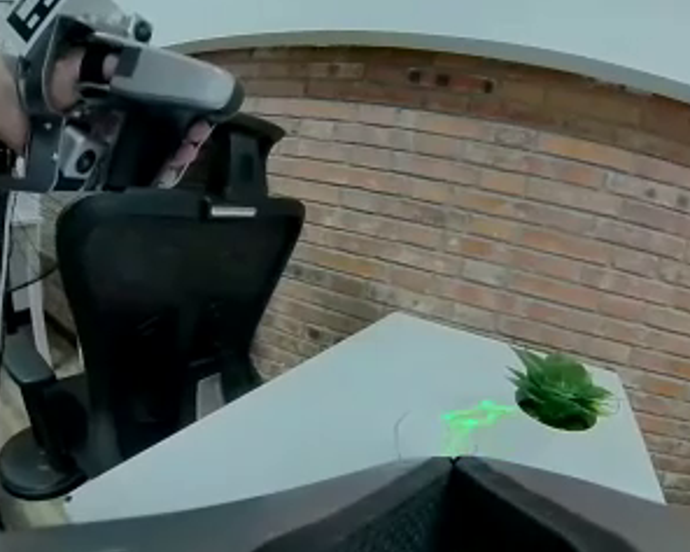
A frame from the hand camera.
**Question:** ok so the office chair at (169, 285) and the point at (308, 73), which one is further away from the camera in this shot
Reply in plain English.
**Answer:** The point at (308, 73), it's more distant.

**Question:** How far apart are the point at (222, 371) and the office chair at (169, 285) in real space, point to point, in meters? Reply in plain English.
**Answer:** 0.262 m

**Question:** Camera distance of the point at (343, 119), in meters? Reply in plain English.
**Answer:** Depth: 0.971 m.

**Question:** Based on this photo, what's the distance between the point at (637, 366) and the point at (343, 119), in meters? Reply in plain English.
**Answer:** 1.048 m or so.

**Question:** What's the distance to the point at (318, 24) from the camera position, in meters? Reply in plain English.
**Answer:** Looks like 0.831 m.

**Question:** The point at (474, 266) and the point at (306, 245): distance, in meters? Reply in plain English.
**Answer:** It's about 0.502 m.

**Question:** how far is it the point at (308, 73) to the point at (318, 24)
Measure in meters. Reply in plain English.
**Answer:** Straight line: 0.182 m.

